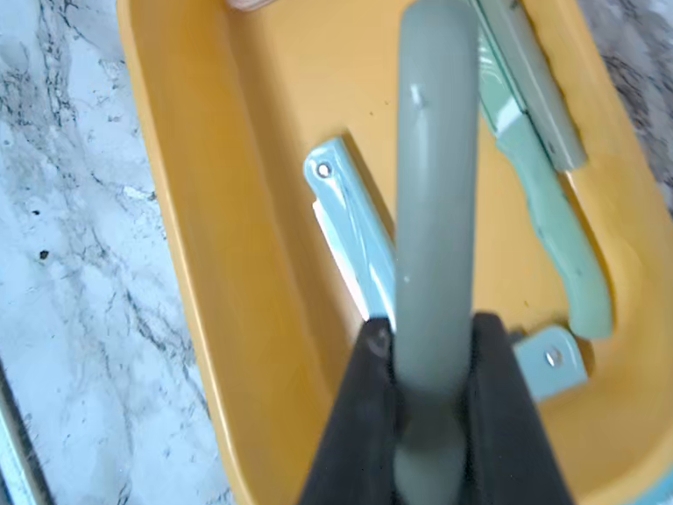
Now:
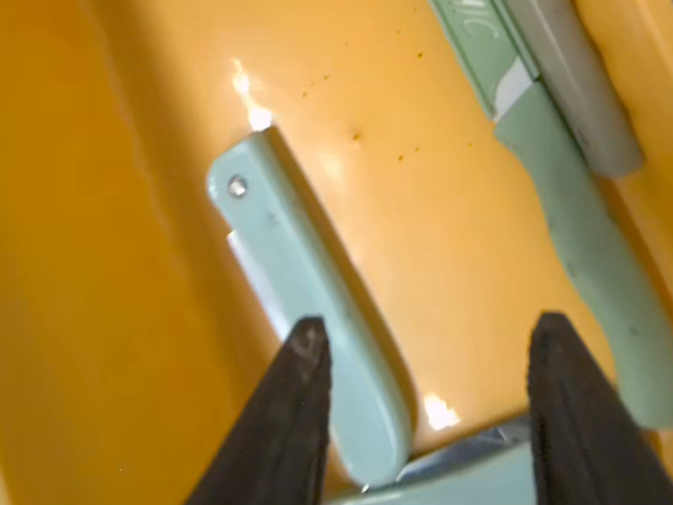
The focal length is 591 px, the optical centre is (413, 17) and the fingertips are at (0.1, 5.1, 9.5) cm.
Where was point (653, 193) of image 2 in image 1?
[593, 183]
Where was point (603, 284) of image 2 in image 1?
[559, 242]
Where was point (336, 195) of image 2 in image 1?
[387, 179]
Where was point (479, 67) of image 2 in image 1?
[488, 101]
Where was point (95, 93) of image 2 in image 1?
[229, 100]
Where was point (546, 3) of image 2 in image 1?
[533, 63]
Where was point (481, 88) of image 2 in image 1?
[488, 114]
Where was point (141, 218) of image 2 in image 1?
[255, 186]
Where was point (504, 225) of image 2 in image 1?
[498, 203]
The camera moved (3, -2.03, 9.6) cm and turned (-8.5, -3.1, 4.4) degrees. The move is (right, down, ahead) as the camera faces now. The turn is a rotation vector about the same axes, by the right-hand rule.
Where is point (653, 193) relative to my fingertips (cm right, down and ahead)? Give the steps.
In image 1: (593, 183)
Lens distortion: small
Without the rotation = (593, 183) rotated by (8.5, 3.1, -4.4) degrees = (632, 79)
Disparity in y = 79 - 193 = -114 px
Pixels from centre = 79 - 17 = 62 px
Depth = (focal length * move down - pixels from centre * move ahead) / disparity = (591 * (-2.03) - 62 * 9.6) / (-114) = (-1199.73 - 595.2) / (-114) = -1794.93 / (-114) = 15.7 cm
Right of the camera ~ 6.4 cm
Down from the camera ~ 4.4 cm
Offset = (right, down, depth) - fingertips = (6.4, 4.4, 15.7) - (0.1, 5.1, 9.5) = (6.3, -0.7, 6.2) cm
If I closed now, would that point be between the fingertips? no
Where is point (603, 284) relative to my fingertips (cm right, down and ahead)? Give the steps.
In image 1: (559, 242)
Lens distortion: small
Without the rotation = (559, 242) rotated by (8.5, 3.1, -4.4) degrees = (600, 136)
Disparity in y = 136 - 284 = -148 px
Pixels from centre = 136 - 17 = 119 px
Depth = (focal length * move down - pixels from centre * move ahead) / disparity = (591 * (-2.03) - 119 * 9.6) / (-148) = (-1199.73 - 1142.4) / (-148) = -2342.13 / (-148) = 15.8 cm
Right of the camera ~ 5.1 cm
Down from the camera ~ 6.7 cm
Offset = (right, down, depth) - fingertips = (5.1, 6.7, 15.8) - (0.1, 5.1, 9.5) = (5.0, 1.6, 6.3) cm
If I closed now, would that point be between the fingertips? no
